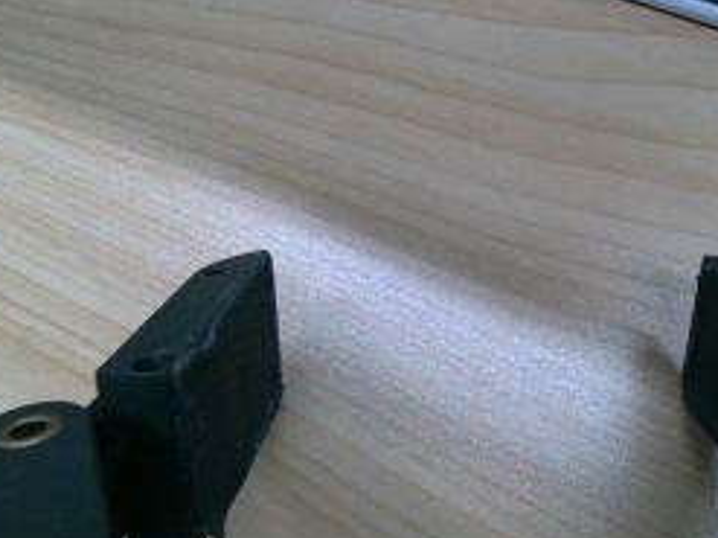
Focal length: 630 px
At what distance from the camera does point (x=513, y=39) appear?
Around 5.6 inches.
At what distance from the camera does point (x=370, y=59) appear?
Around 5.6 inches.
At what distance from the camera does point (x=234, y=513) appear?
Around 3.9 inches.
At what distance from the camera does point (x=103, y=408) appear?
Around 2.7 inches.
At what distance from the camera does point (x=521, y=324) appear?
Around 4.2 inches.
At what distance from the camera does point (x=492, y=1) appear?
Around 5.8 inches.
